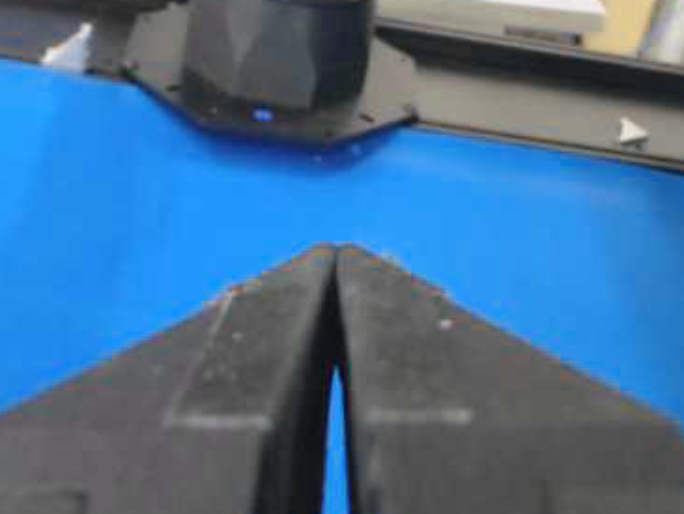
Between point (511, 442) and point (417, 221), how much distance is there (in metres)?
0.654

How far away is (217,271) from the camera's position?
2.166 ft

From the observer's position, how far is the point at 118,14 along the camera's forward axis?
90.2 cm

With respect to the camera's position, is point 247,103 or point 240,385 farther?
point 247,103

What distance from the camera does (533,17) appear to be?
118.5 centimetres

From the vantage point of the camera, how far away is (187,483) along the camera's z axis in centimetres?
8.2

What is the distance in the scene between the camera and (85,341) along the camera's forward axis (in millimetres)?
593

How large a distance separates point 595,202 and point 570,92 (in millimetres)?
160

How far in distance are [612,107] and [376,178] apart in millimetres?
240

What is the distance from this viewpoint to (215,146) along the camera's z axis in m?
0.767

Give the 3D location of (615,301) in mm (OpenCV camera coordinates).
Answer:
(159, 26, 706)

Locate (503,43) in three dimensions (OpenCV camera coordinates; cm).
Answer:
(12.7, -16.8, 95.1)

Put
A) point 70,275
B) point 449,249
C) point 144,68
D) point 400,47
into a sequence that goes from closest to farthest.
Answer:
point 70,275 < point 449,249 < point 144,68 < point 400,47

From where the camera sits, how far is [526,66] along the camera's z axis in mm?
946

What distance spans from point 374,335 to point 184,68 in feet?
2.347

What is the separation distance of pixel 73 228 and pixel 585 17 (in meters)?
0.695

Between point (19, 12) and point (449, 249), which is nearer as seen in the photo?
point (449, 249)

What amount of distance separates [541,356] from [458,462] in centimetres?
2.6

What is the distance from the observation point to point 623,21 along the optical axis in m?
2.681

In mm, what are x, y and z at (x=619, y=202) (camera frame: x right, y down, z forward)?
(182, -36, 797)

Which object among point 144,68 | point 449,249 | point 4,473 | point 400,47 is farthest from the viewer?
point 400,47

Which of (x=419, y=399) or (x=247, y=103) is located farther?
(x=247, y=103)

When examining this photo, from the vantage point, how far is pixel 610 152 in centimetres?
84.3
